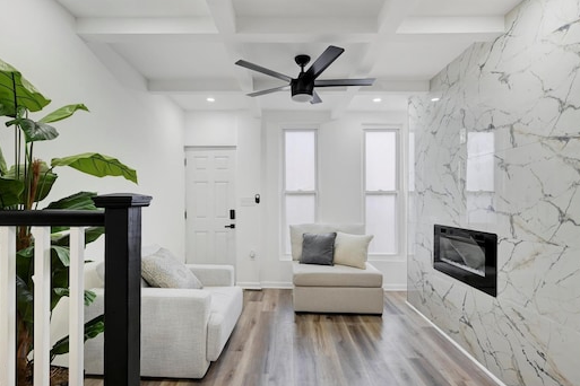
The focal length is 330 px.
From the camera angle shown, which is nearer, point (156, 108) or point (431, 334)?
point (431, 334)

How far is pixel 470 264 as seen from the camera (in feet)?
9.41

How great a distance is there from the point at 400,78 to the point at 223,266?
2.85m

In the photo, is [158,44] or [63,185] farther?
[158,44]

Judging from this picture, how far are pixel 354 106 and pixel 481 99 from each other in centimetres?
229

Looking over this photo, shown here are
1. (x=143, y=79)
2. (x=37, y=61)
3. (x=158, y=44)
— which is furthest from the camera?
(x=143, y=79)

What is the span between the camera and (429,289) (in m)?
3.64

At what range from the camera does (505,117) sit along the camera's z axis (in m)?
2.43

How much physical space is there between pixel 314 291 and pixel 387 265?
1.76 m

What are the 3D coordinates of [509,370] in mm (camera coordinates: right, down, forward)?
(1519, 1236, 2276)

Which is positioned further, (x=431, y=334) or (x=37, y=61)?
(x=431, y=334)

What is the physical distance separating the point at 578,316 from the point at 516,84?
152 centimetres

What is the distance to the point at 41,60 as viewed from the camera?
2.12 metres

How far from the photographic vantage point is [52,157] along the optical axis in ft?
7.18

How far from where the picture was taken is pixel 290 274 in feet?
16.4

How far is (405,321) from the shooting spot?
359cm

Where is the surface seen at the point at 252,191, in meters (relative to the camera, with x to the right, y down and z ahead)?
(-0.56, -0.02, 4.99)

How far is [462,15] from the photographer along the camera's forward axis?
252cm

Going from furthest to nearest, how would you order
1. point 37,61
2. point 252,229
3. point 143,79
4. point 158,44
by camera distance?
point 252,229
point 143,79
point 158,44
point 37,61

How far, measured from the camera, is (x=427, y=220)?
12.3 ft

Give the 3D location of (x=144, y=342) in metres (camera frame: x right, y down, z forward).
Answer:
(-1.03, 1.06, 2.31)

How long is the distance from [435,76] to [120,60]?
3185 mm

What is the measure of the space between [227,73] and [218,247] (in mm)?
2535
